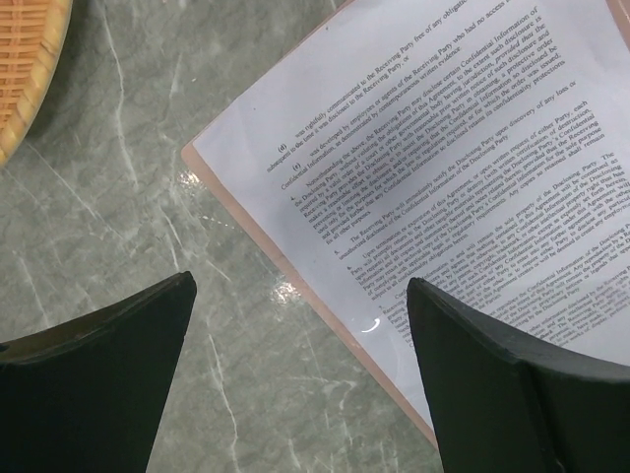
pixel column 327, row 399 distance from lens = 269 mm.
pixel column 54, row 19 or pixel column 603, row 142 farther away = Pixel column 603, row 142.
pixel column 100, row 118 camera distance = 221 mm.
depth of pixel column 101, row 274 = 248 mm.
